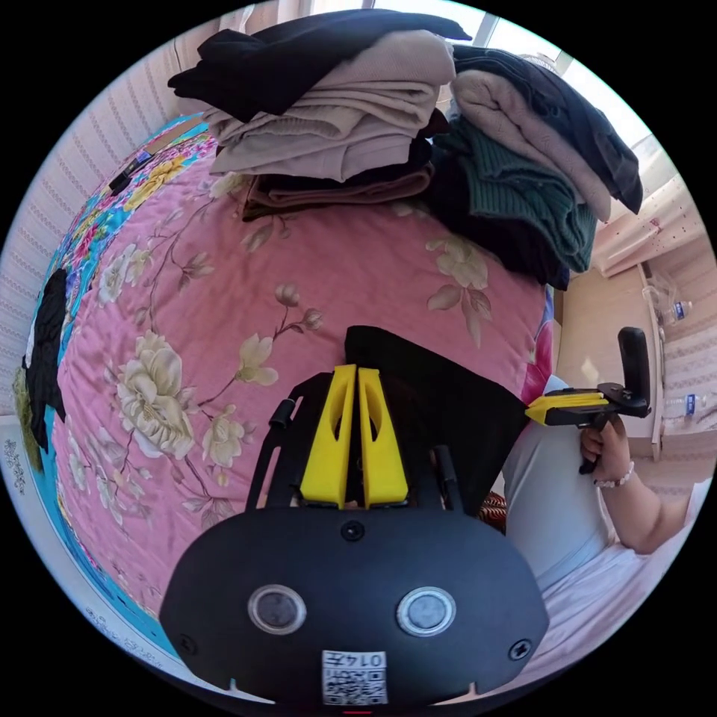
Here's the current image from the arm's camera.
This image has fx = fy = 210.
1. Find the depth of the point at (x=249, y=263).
0.253 metres
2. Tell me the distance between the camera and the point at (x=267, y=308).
0.242 metres
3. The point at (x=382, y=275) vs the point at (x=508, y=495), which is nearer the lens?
The point at (x=382, y=275)
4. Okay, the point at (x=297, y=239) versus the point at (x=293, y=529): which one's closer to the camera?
The point at (x=293, y=529)
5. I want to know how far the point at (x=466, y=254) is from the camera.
0.280 metres
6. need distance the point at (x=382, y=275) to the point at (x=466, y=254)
0.150 metres
